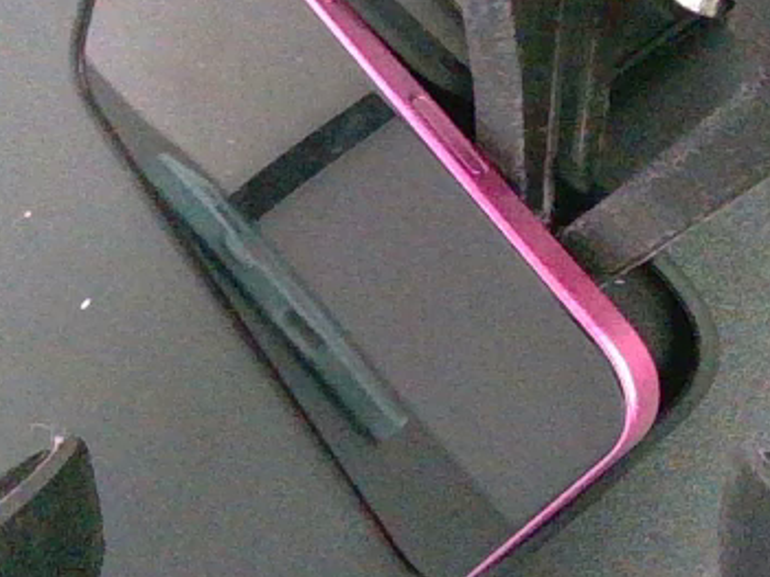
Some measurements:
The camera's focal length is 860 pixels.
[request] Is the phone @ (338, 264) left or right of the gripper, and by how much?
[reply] left 1.3 cm
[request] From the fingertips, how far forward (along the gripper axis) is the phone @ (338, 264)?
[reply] 6.3 cm
